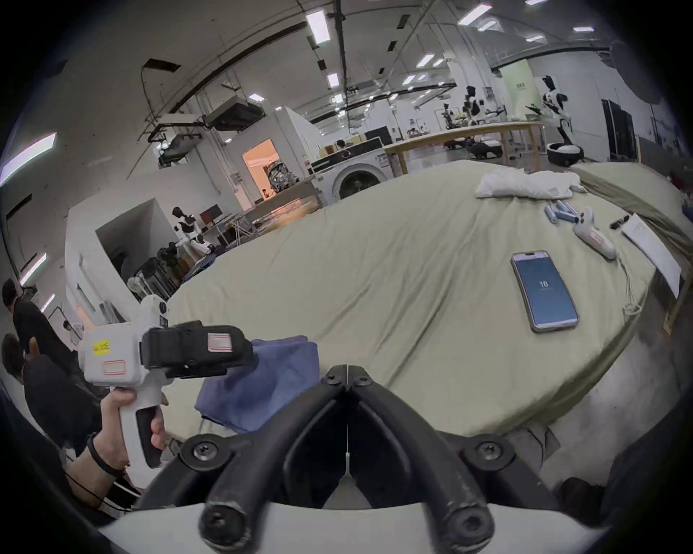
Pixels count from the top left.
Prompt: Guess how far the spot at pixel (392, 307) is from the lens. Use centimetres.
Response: 31.8cm.

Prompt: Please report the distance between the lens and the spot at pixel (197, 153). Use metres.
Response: 4.500m.

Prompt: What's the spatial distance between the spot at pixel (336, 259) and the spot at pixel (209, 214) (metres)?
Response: 5.907m.

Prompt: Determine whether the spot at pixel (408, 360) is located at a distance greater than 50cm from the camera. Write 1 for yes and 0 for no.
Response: 0

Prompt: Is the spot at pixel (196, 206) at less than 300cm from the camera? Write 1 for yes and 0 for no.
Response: 0

